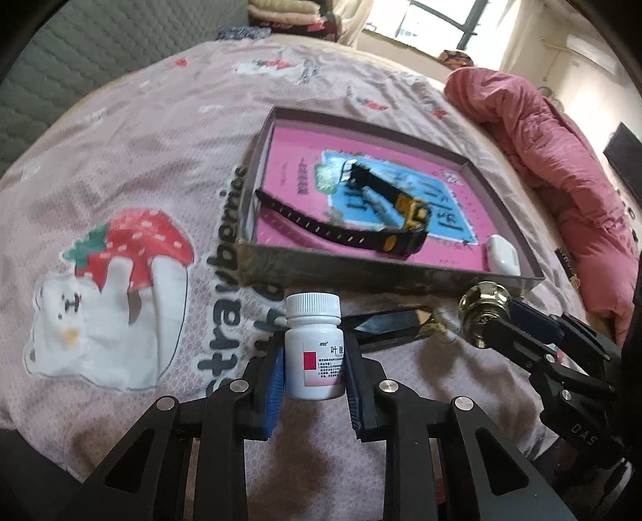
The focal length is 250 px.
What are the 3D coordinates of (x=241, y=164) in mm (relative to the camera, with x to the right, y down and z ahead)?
(-72, -106, 214)

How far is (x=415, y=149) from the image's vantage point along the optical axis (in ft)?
0.982

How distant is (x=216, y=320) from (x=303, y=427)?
76 millimetres

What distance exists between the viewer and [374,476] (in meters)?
0.109

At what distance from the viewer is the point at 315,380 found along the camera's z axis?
96 millimetres

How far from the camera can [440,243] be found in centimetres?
21.1

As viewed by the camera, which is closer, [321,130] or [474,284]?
[474,284]

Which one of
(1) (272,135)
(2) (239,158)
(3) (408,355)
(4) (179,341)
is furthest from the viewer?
(1) (272,135)

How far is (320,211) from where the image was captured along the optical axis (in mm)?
196

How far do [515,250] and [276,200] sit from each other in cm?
25.3

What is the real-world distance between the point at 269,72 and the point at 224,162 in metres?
0.375

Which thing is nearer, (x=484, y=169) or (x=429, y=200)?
(x=429, y=200)

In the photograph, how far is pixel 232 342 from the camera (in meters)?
0.127

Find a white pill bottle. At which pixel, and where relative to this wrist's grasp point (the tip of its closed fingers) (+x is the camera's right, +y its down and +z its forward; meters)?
(312, 316), offset (-0.002, -0.017, -0.026)

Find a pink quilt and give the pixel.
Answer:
(562, 160)

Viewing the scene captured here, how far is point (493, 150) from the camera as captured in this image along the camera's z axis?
1.839ft

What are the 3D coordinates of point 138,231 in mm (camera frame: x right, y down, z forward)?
(-128, -31, 142)

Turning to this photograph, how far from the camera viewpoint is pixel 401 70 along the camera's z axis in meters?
0.943

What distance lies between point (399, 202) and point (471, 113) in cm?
93.7
